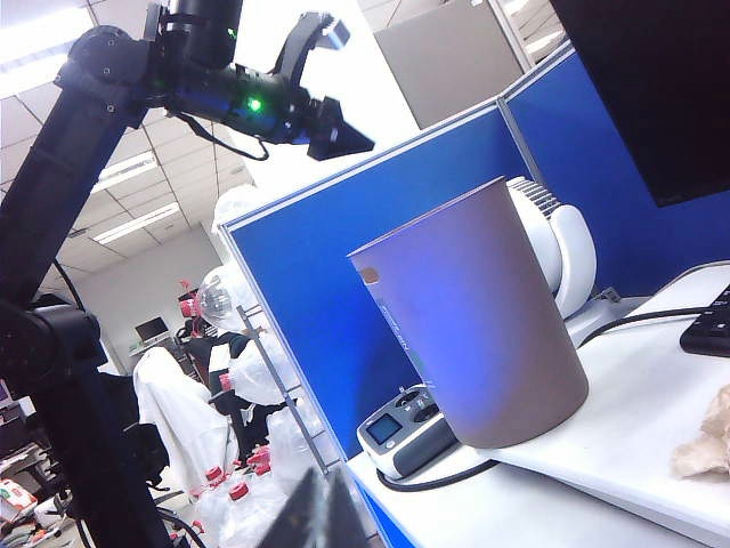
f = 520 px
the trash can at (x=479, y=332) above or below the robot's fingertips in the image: above
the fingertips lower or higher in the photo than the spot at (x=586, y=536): higher
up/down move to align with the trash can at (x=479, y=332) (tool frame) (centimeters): down 24.3
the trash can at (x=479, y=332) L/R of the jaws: right
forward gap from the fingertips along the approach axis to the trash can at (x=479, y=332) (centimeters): 35.3
